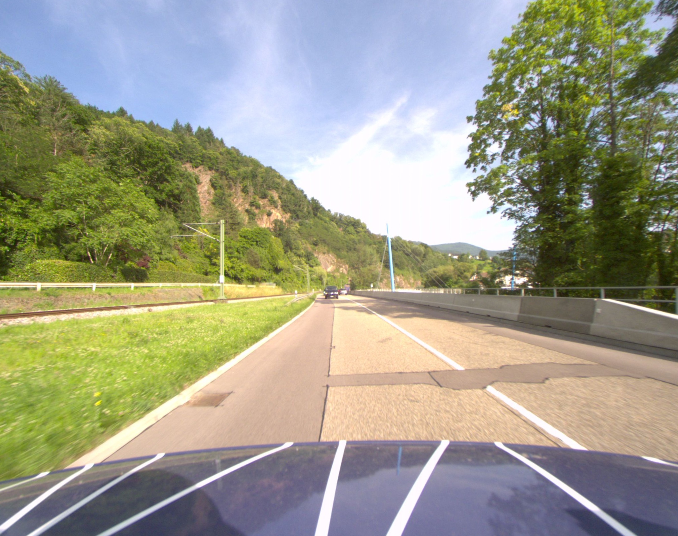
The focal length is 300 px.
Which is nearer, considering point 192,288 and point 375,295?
point 192,288

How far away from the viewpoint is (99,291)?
23341mm

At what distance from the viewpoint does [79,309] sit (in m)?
20.1

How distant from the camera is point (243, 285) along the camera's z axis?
53.0 metres

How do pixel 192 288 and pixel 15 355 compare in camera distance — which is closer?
pixel 15 355

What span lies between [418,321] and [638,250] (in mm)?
8480

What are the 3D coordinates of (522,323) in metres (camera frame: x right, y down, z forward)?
(6.21, 1.89, 10.03)

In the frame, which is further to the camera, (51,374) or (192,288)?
(192,288)

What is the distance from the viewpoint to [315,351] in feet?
26.1

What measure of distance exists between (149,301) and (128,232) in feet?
20.6

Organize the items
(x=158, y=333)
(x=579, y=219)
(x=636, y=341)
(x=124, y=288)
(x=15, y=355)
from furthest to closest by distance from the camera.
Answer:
(x=124, y=288) > (x=579, y=219) > (x=158, y=333) > (x=15, y=355) > (x=636, y=341)

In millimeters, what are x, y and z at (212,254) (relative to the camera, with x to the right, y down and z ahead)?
(-24542, -2519, 59537)

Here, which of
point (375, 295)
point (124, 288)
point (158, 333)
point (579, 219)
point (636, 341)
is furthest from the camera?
point (375, 295)

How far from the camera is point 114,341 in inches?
325

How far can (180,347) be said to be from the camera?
788 centimetres

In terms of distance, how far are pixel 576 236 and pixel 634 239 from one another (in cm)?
307

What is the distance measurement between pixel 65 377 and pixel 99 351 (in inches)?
73.5

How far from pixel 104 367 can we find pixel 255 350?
3.25 meters

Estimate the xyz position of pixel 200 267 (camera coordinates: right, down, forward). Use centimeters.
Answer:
(-2449, -1, 5428)

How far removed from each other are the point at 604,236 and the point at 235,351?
14.3 metres

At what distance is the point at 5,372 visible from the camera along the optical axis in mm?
5366

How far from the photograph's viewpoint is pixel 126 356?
21.7ft

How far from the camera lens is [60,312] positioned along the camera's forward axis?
16925 millimetres
